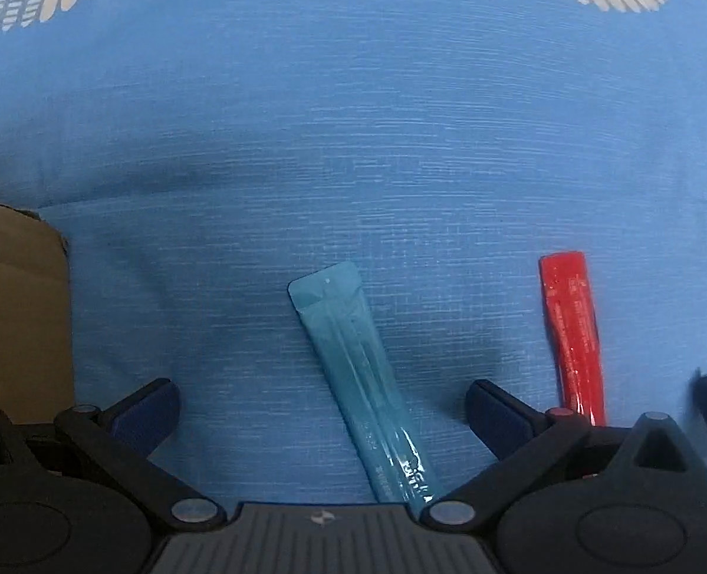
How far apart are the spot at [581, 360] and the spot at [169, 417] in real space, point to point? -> about 14.8 cm
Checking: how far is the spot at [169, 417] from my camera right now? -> about 12.9 cm
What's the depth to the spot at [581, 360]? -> about 14.9 cm
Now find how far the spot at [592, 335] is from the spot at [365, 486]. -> about 10.1 cm
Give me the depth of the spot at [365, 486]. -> about 13.9 cm
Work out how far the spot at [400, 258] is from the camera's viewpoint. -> about 14.9 cm
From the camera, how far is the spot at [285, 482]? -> about 13.7 cm
